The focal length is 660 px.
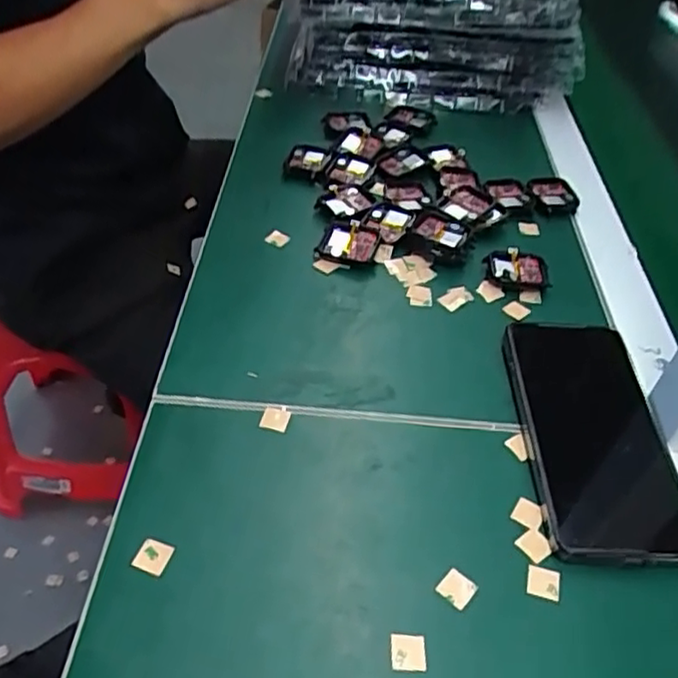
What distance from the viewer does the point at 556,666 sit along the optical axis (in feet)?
0.997

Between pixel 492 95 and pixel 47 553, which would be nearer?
pixel 492 95

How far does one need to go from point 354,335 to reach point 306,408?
0.233ft

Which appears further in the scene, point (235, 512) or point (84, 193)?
point (84, 193)

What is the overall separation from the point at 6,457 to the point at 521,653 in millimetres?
919

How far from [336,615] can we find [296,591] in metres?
0.022

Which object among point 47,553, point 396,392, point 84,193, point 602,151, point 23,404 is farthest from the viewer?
point 23,404

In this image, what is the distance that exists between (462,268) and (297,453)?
0.665ft

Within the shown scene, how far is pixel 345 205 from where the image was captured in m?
0.544

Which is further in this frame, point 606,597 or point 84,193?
point 84,193

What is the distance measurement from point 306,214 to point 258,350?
0.150 m

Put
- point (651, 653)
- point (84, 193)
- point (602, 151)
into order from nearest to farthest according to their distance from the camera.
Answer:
point (651, 653)
point (84, 193)
point (602, 151)

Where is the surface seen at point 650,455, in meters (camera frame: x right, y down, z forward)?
(0.203, 0.076, 0.431)

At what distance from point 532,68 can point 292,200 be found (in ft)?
1.014

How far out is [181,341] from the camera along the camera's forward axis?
0.430 meters

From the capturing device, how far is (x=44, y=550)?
1067mm

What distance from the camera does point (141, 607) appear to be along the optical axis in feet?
0.999

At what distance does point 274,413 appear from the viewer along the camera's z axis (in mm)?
391

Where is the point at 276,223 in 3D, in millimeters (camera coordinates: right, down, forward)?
(-50, -93, 529)

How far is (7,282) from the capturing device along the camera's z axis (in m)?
0.721

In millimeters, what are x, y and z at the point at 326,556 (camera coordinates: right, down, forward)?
(-6, 107, 327)

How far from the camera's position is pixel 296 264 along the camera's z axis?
496mm

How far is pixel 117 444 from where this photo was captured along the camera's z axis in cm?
130.0
